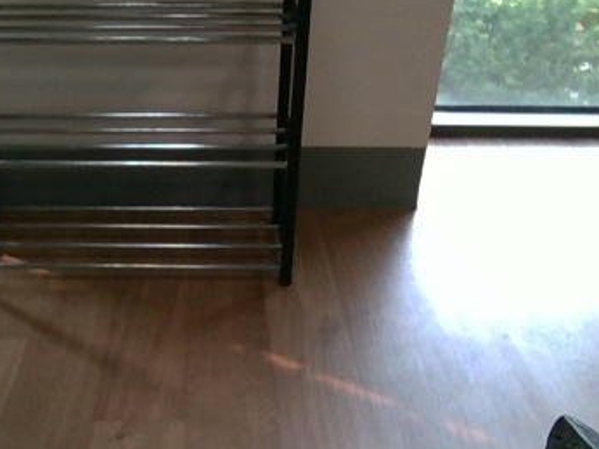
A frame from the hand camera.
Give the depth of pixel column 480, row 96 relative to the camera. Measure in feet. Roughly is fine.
About 5 ft.
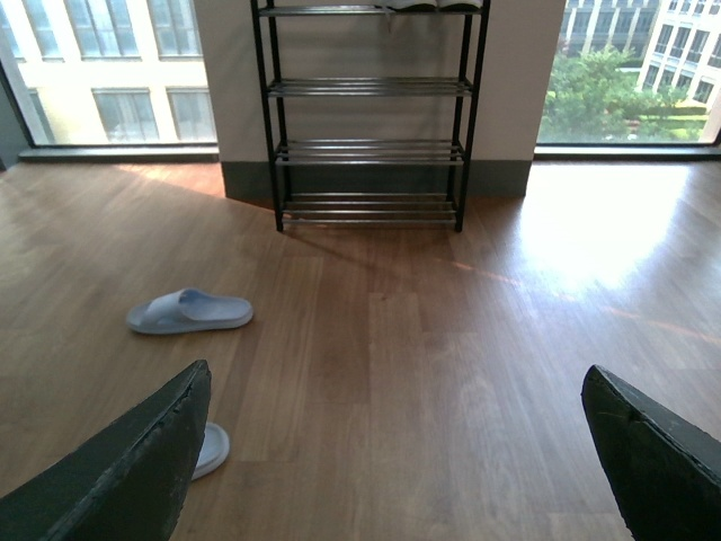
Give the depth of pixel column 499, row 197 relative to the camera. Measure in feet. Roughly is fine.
About 5 ft.
